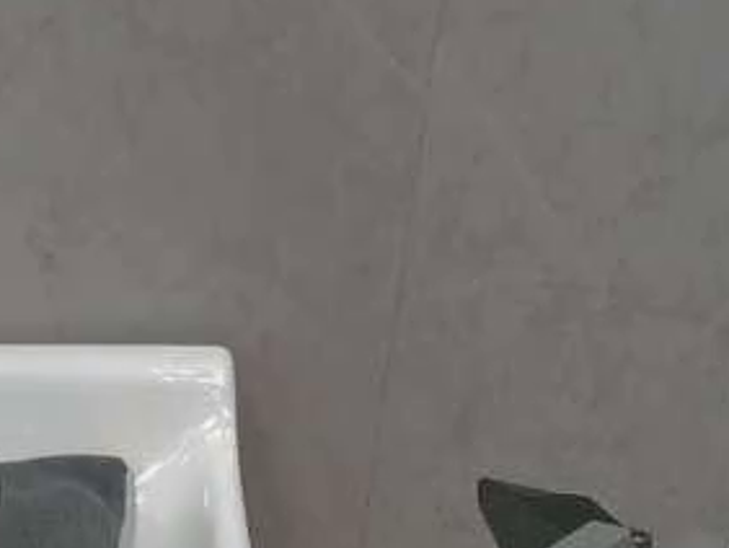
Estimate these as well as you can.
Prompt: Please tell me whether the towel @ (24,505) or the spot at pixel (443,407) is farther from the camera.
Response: spot at pixel (443,407)

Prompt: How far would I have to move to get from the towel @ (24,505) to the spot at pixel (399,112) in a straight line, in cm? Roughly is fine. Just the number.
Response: 22

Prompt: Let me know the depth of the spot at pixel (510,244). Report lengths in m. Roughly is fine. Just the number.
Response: 0.47

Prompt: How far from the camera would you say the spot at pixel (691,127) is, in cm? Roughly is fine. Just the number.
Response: 46

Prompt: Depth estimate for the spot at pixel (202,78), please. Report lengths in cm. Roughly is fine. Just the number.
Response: 40

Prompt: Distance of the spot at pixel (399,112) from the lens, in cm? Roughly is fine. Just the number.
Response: 43

